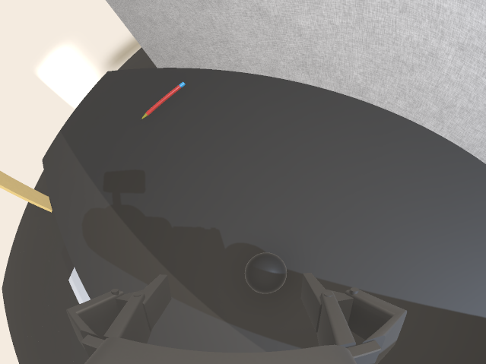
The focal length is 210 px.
- How far does the hand have to reach forward to get level with the surface at (168, 148)?
A: 105.7 cm
B: 23.5 cm
C: 64.0 cm
D: 38.8 cm
- B
- How far does the hand have to reach forward to get level with the pen @ (163, 99)?
A: 19.1 cm
B: 30.8 cm
- B
- How far does the hand have to reach forward to get level with the ball @ (265, 273)?
A: 3.4 cm
B: 5.8 cm
C: 1.2 cm
D: 2.0 cm
- B
- How far does the hand have to reach forward to get level with the surface at (429, 150)?
A: 6.7 cm
B: 4.6 cm
C: 9.7 cm
- C
- How far does the hand have to reach forward to get level with the surface at (256, 268)?
A: 1.3 cm
B: 2.8 cm
C: 6.2 cm
D: 13.6 cm
- C
